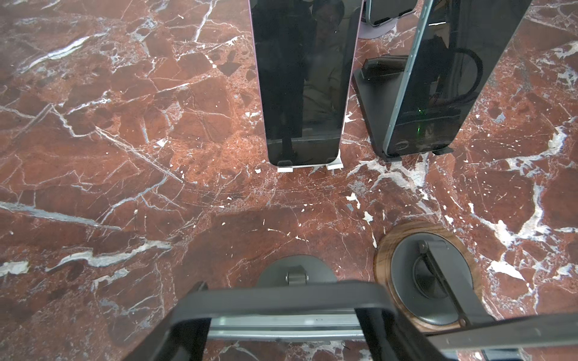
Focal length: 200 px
I'd like the distance from the camera to point <404, 256>. Answer in centimetres. Roughly is fine.
19 cm

I'd like the distance from the camera to point <502, 334>. Answer in centimetres. Roughly is fine.
9 cm

is point <161, 51> more distant from the lens than point <407, 260>
Answer yes or no.
yes

Estimate the camera's range to point <259, 181>. Answer in centimetres. Roughly is fine.
23 cm

